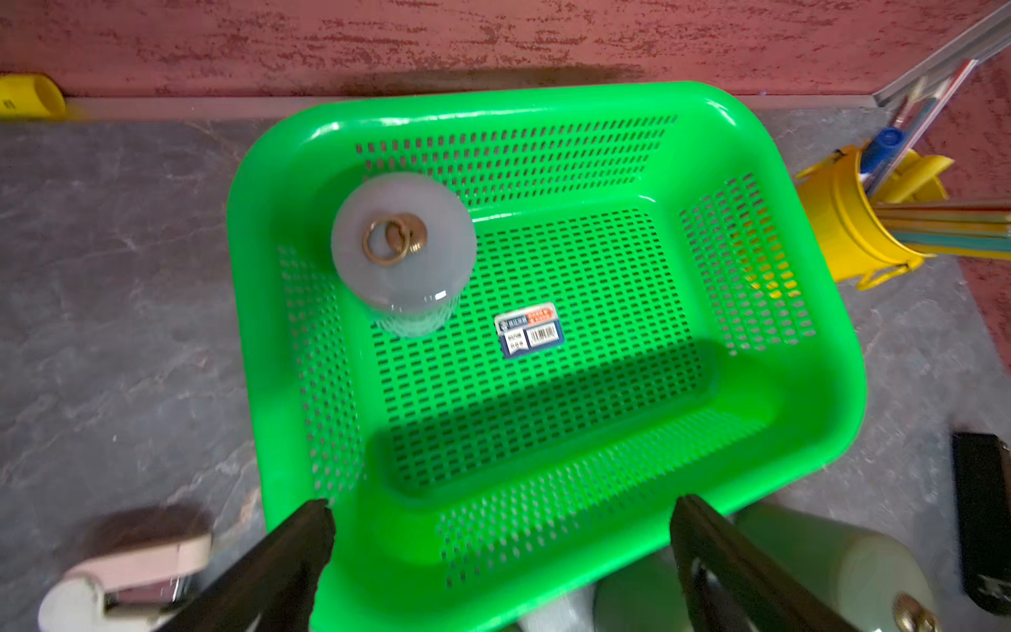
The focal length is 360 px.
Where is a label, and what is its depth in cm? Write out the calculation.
Pixel: (528, 327)
Edges: (499, 338), (560, 322)
Apparent size = √((560 - 499)² + (338 - 322)²) = 63 px
Actual size ≈ 5.5 cm
Distance = focal length · actual size / apparent size = 360 · 5.5 / 63 = 31.4 cm
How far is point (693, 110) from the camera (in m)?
0.28
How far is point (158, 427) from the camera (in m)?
0.23
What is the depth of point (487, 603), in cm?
16.4
